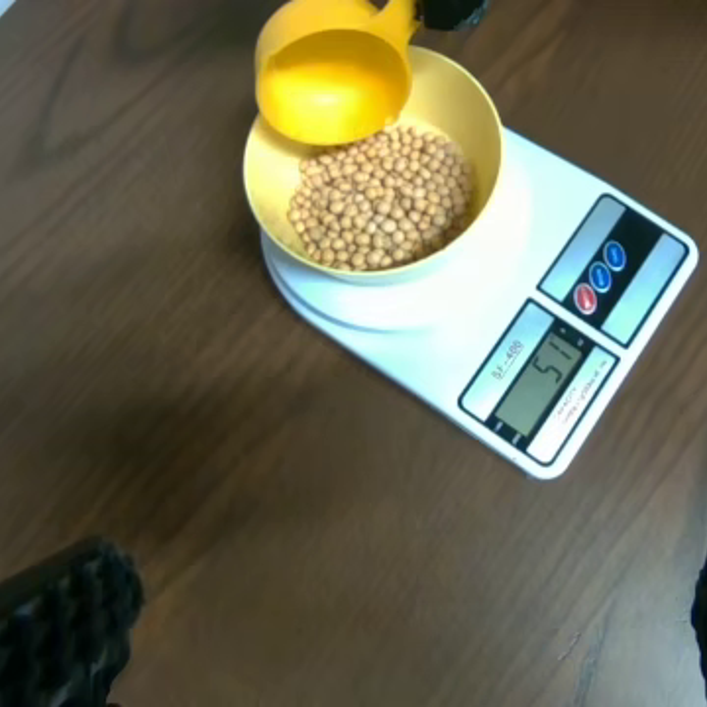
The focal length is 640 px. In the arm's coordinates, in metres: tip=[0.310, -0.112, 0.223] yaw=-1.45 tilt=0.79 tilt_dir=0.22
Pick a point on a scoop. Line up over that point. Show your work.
Scoop: at (330, 50)
Spot straight below the gripper: (464, 575)
Error right in the picture ≈ -0.049 m
Error up in the picture ≈ 0.204 m
Picture right, in the arm's axes = (cos(yaw), sin(yaw)) = (cos(-1.45), sin(-1.45)) = (0.121, -0.993)
Picture up, in the arm's axes = (-sin(yaw), cos(yaw)) = (0.993, 0.121)
Move = error right * picture right + error up * picture up = -0.049 * (0.121, -0.993) + 0.204 * (0.993, 0.121) = (0.197, 0.073) m
New position = tip + move = (0.310, -0.112) + (0.197, 0.073) = (0.507, -0.039) m
Distance to move = sqrt(0.197^2 + 0.073^2) = 0.210 m
Already lined up (within 0.02 m)? 0.210 >= 0.02, so no
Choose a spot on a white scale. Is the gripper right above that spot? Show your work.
White scale: at (509, 336)
Spot straight below the gripper: (464, 575)
Error right in the picture ≈ 0.024 m
Error up in the picture ≈ 0.114 m
Picture right, in the arm's axes = (cos(yaw), sin(yaw)) = (cos(-1.45), sin(-1.45)) = (0.121, -0.993)
Picture up, in the arm's axes = (-sin(yaw), cos(yaw)) = (0.993, 0.121)
Move = error right * picture right + error up * picture up = 0.024 * (0.121, -0.993) + 0.114 * (0.993, 0.121) = (0.116, -0.010) m
New position = tip + move = (0.310, -0.112) + (0.116, -0.010) = (0.426, -0.122) m
Distance to move = sqrt(0.116^2 + (-0.010)^2) = 0.116 m
Lined up (within 0.02 m)? 0.116 >= 0.02, so no
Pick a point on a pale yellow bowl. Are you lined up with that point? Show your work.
Pale yellow bowl: at (448, 107)
Spot straight below the gripper: (464, 575)
Error right in the picture ≈ -0.004 m
Error up in the picture ≈ 0.219 m
Picture right, in the arm's axes = (cos(yaw), sin(yaw)) = (cos(-1.45), sin(-1.45)) = (0.121, -0.993)
Picture up, in the arm's axes = (-sin(yaw), cos(yaw)) = (0.993, 0.121)
Move = error right * picture right + error up * picture up = -0.004 * (0.121, -0.993) + 0.219 * (0.993, 0.121) = (0.217, 0.030) m
New position = tip + move = (0.310, -0.112) + (0.217, 0.030) = (0.527, -0.082) m
Distance to move = sqrt(0.217^2 + 0.030^2) = 0.219 m
Lined up (within 0.02 m)? 0.219 >= 0.02, so no
